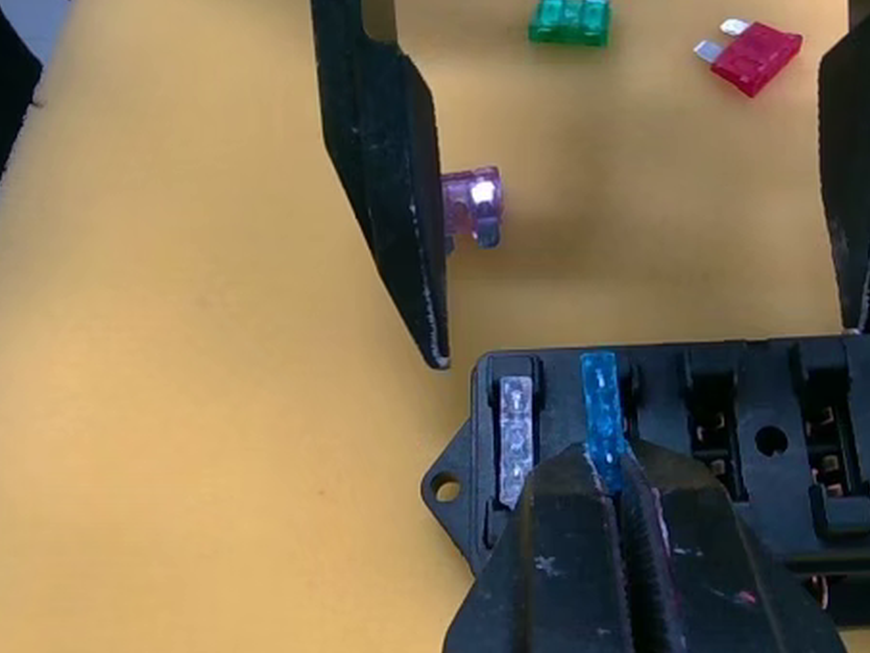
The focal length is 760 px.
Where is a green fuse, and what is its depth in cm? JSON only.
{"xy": [567, 20], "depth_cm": 17.2}
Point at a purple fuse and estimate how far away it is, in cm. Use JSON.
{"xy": [473, 191], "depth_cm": 15.3}
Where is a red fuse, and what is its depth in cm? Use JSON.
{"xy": [759, 48], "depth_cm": 16.7}
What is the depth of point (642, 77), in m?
0.17
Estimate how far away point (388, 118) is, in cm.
11.7
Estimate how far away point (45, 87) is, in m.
0.17
